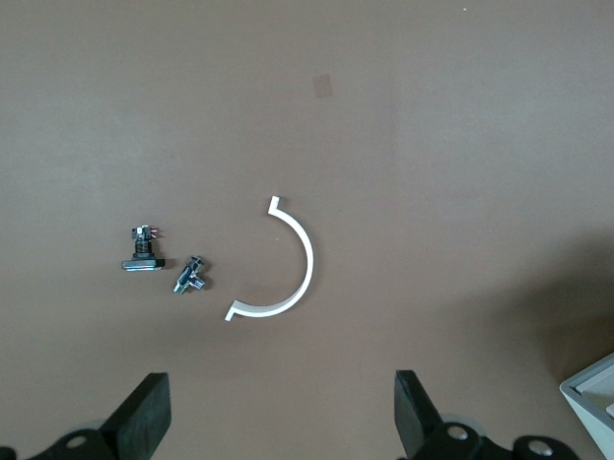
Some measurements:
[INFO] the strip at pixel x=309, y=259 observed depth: 55.3 cm
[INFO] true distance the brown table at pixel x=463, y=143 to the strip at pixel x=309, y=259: 27.4 cm
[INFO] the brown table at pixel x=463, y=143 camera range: 53.9 cm
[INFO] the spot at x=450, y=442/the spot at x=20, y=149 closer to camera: the spot at x=450, y=442
